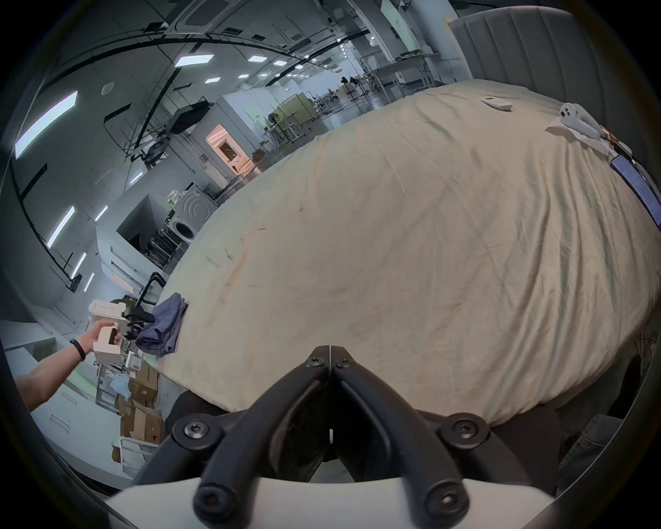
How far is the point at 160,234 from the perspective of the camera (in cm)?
519.2

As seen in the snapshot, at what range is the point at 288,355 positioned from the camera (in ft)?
0.659

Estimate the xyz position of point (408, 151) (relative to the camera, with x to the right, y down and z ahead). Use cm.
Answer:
(15.6, -22.7, 32.9)

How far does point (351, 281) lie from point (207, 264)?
55.6 centimetres

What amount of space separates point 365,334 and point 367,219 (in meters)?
0.163

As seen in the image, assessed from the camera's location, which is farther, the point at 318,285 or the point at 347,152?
the point at 347,152

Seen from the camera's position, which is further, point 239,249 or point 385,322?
point 239,249

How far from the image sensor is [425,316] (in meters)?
0.152

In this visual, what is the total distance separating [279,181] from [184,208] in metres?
2.424

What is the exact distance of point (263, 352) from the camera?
222 millimetres

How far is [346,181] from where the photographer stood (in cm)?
37.1

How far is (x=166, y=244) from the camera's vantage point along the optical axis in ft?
17.585

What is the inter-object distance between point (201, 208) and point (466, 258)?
123.78 inches

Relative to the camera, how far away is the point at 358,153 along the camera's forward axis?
44.2 centimetres

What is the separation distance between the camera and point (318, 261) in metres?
0.269

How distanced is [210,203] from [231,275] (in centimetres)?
285.7

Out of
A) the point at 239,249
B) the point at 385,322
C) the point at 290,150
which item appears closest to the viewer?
the point at 385,322

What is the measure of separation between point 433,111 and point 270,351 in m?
0.701

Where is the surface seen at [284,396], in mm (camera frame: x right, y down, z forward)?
(-18, 52, 64)

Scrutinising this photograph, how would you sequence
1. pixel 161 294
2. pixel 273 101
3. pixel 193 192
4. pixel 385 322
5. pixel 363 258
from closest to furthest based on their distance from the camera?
pixel 385 322, pixel 363 258, pixel 161 294, pixel 193 192, pixel 273 101

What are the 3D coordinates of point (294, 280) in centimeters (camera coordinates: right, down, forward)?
(-5.2, 2.2, 27.3)

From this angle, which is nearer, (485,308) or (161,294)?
(485,308)

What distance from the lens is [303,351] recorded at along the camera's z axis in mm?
195
